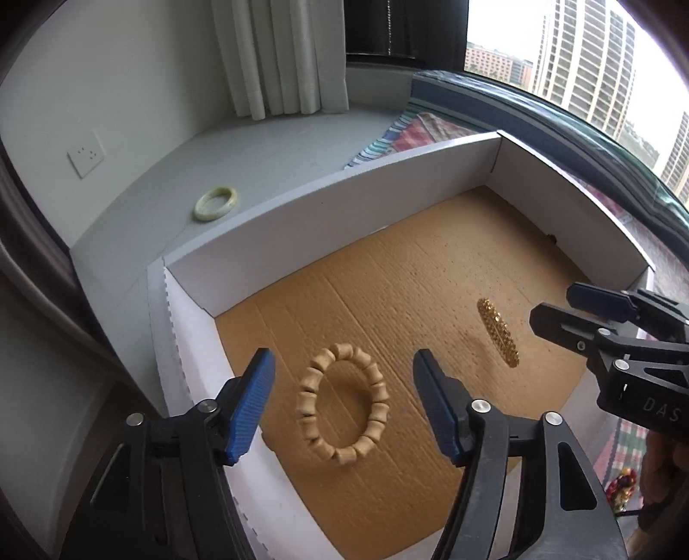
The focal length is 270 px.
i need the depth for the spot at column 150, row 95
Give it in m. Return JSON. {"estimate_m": 0.420}
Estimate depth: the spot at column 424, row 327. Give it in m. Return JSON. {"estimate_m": 0.246}
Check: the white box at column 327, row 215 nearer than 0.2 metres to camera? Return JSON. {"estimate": false}
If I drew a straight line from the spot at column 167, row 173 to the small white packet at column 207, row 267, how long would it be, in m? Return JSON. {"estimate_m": null}
